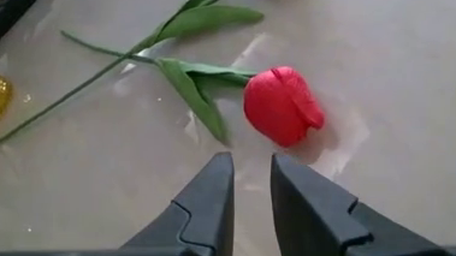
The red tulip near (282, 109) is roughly 3.6 cm across.
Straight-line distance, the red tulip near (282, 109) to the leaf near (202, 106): 7.2 cm.
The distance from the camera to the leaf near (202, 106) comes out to 26.2 cm.
